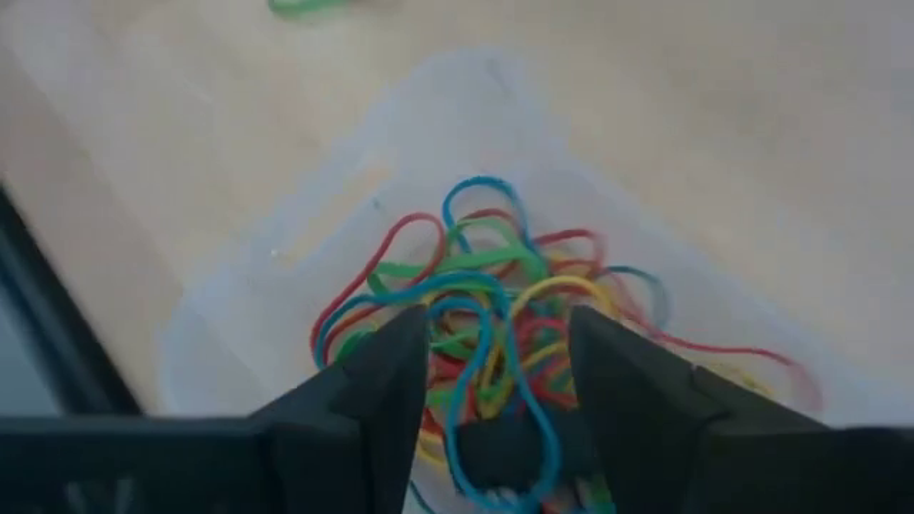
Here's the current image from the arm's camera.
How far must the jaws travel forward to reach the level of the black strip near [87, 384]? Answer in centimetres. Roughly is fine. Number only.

8

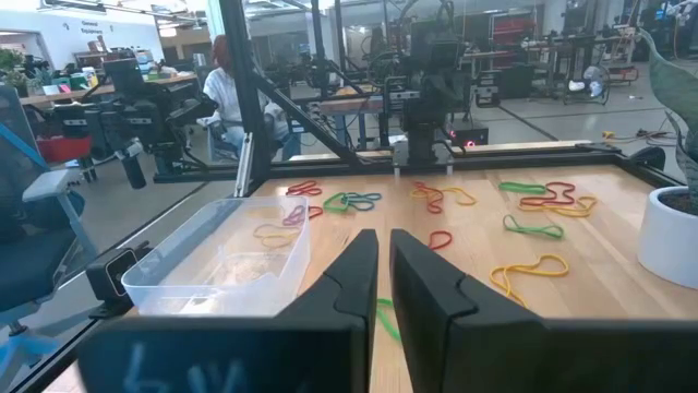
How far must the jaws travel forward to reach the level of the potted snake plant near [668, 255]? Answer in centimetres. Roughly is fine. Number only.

21

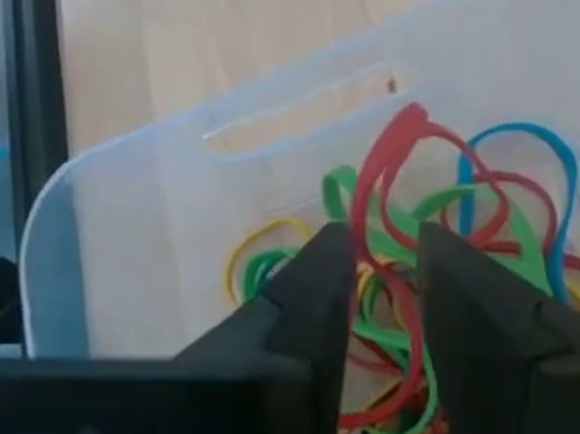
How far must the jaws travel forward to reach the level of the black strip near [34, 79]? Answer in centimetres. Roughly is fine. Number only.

15

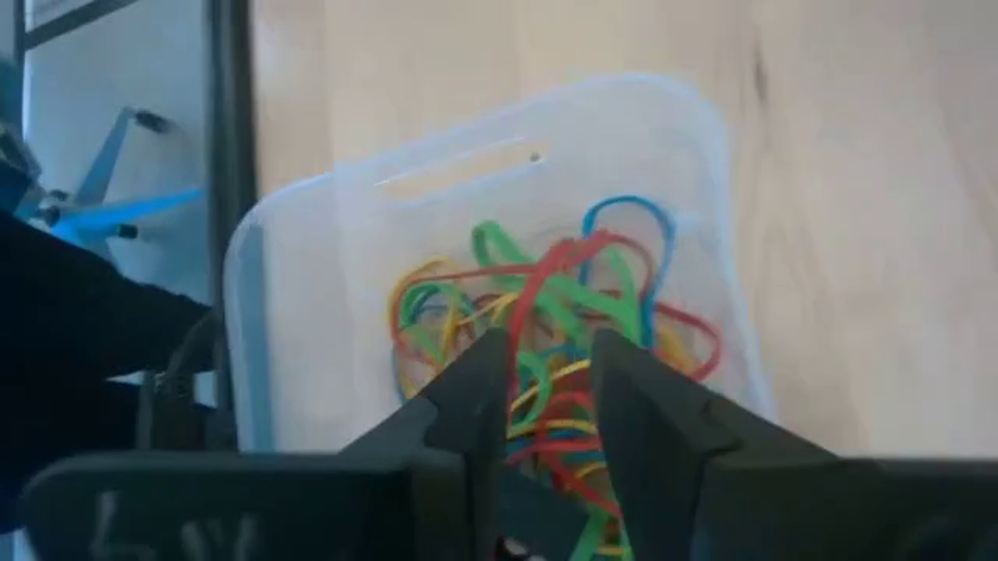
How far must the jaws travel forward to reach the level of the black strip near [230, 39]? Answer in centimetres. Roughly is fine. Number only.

20

